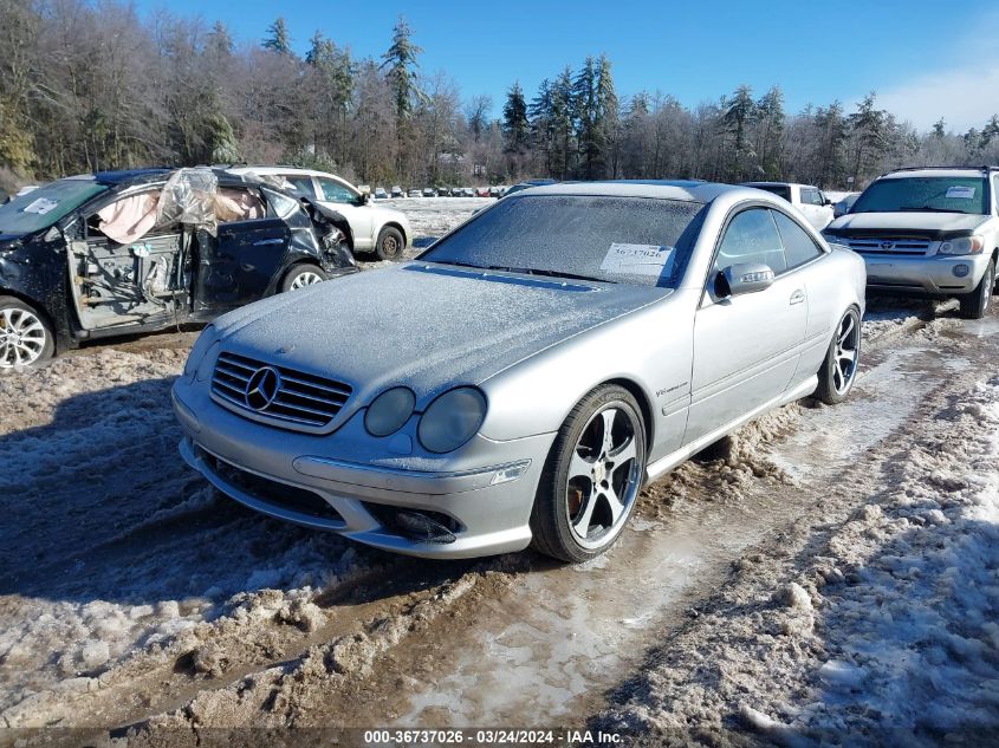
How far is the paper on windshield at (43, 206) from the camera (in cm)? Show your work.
Edge pixels: (24, 211), (57, 202)
Actual size ~ 30.0 cm
Apparent size = sqrt((57 - 24)**2 + (211 - 202)**2) = 34 px
Focal length ~ 740 px
Distance from the camera = focal length * actual size / apparent size = 740 * 30.0 / 34 = 652.9 cm
